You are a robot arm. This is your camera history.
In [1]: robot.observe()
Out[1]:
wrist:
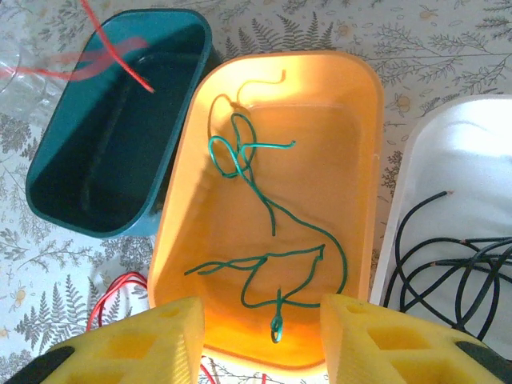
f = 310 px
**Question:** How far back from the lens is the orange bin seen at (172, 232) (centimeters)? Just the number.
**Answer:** 26.2

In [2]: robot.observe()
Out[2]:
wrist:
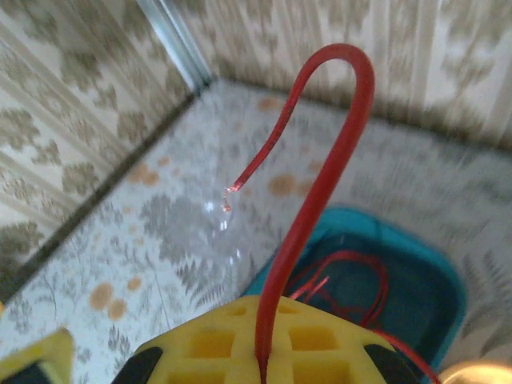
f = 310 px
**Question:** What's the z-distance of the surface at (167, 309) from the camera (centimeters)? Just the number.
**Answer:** 40.2

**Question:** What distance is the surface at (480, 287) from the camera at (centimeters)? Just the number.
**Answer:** 30.5

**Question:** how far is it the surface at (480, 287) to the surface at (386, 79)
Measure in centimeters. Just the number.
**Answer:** 26.7

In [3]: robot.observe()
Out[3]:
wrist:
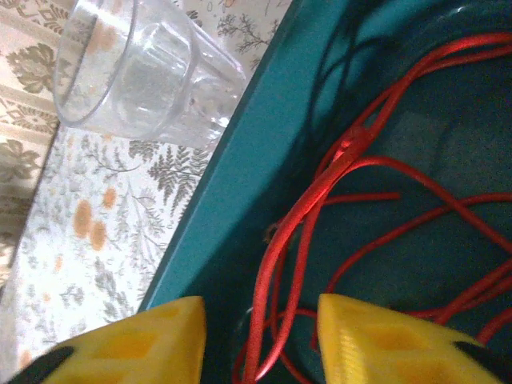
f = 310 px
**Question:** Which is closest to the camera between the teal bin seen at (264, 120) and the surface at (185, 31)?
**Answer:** teal bin seen at (264, 120)

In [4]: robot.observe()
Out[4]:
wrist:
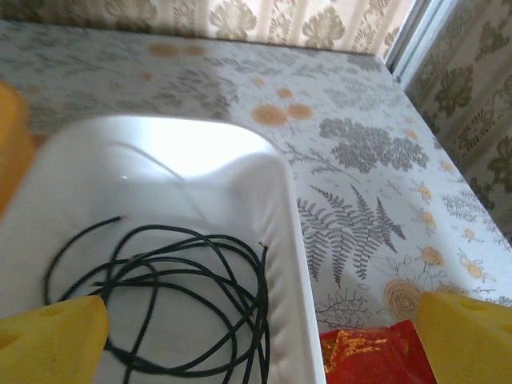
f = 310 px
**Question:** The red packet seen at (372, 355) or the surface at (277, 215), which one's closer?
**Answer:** red packet seen at (372, 355)

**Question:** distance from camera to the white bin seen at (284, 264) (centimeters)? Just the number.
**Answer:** 19.4

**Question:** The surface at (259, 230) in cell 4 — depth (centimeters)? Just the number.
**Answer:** 24.4

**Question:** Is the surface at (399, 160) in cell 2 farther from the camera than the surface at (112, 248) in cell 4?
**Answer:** Yes

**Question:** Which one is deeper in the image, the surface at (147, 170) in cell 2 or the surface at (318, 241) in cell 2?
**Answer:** surface at (147, 170) in cell 2

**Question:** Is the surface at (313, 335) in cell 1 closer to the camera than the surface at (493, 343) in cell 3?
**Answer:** No

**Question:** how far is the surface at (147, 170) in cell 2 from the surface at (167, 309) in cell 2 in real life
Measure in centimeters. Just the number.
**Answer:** 26.1

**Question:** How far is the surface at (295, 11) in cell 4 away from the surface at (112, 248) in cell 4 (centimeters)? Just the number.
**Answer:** 41.4

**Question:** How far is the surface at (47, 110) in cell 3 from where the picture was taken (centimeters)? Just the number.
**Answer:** 45.4

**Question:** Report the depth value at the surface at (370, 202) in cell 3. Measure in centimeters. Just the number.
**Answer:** 14.5

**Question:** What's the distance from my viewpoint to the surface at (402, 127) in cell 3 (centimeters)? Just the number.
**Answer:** 14.1

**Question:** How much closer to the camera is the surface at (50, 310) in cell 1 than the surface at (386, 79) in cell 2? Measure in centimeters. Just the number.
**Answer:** 6.2

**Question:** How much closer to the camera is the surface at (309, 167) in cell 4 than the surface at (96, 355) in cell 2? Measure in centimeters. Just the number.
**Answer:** 8.1

